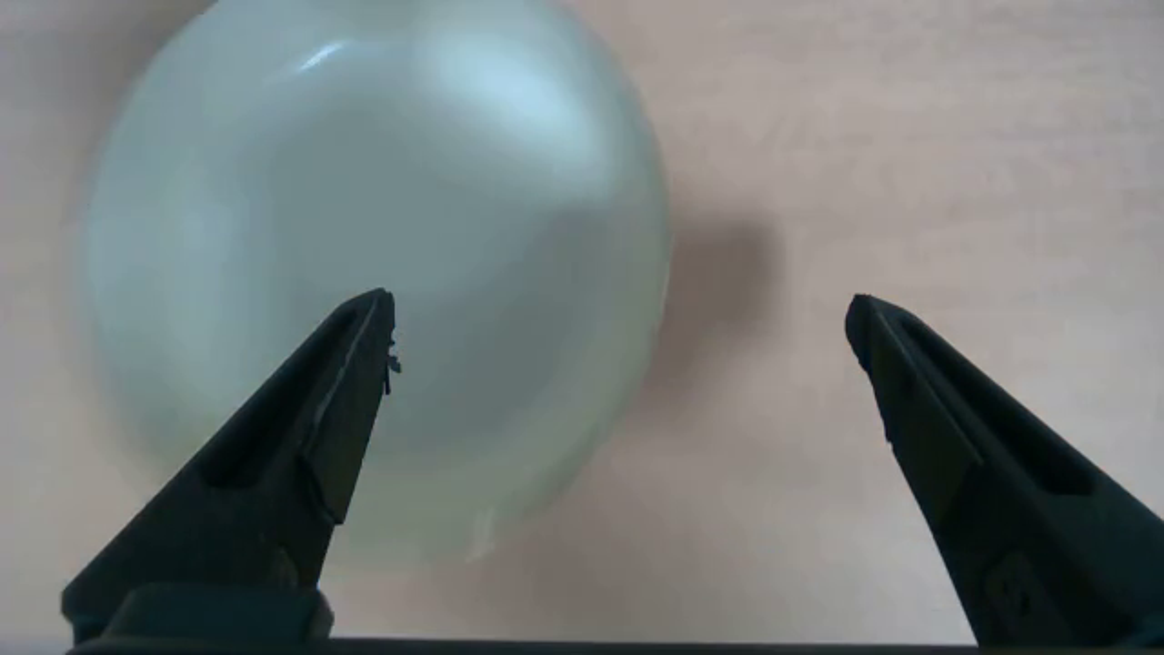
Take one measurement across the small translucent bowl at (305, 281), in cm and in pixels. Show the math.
Actual size ≈ 19.0 cm
Opposite edges: (80, 281), (666, 281)
Size in pixels = 666 - 80 = 586 px
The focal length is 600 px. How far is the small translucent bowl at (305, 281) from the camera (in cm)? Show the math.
Depth = focal length · actual size / size in pixels = 600 · 19.0 / 586 = 19.5 cm
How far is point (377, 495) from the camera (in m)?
0.18
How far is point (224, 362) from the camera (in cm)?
18.9
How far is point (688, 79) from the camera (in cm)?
19.0
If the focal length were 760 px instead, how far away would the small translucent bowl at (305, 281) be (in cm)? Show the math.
Depth = focal length · actual size / size in pixels = 760 · 19.0 / 586 = 24.6 cm
